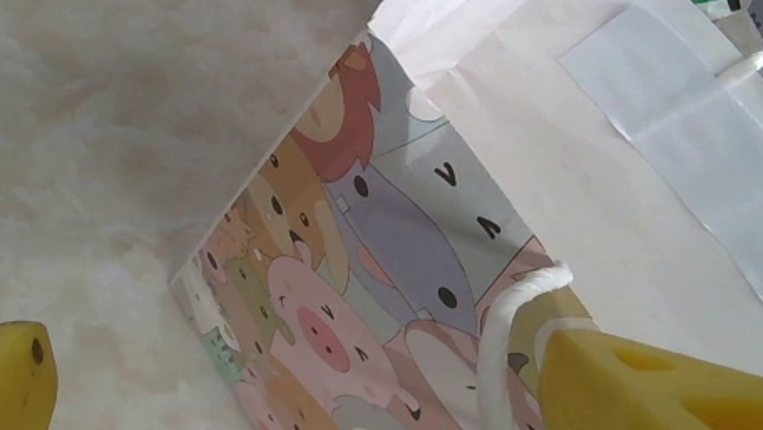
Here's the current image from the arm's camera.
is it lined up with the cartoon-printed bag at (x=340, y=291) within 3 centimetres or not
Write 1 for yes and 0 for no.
0
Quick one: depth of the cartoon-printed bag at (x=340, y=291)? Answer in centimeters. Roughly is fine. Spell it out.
Twenty-one centimetres.
